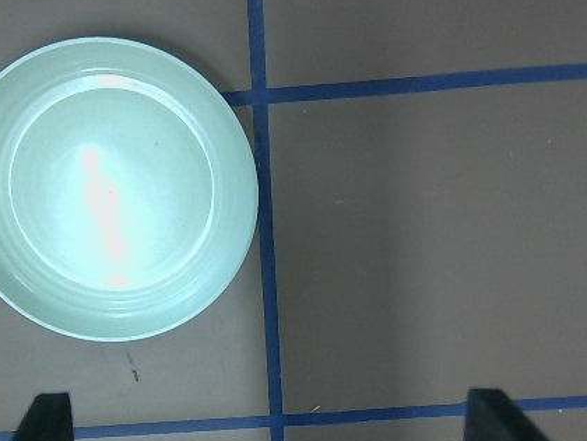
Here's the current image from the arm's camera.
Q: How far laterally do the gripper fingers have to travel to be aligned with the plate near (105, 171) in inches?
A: Best guess: 3.7 inches to the left.
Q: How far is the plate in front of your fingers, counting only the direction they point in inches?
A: 11.0 inches ahead.
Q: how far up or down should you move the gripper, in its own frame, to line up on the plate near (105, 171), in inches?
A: Move the gripper 1.2 inches up.
